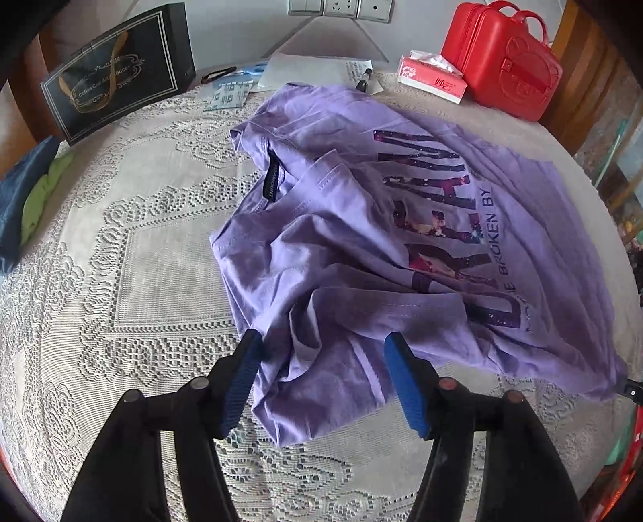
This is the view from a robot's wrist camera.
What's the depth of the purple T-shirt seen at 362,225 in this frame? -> 6.1 inches
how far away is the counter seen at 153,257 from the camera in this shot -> 6.3 inches
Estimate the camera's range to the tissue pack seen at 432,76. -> 11.1 inches
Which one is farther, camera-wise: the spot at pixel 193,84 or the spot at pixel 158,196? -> the spot at pixel 193,84
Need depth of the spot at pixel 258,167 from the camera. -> 8.0 inches
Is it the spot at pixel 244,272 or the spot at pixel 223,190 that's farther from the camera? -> the spot at pixel 223,190
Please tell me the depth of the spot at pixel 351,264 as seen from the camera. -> 6.1 inches
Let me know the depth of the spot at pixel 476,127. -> 11.3 inches
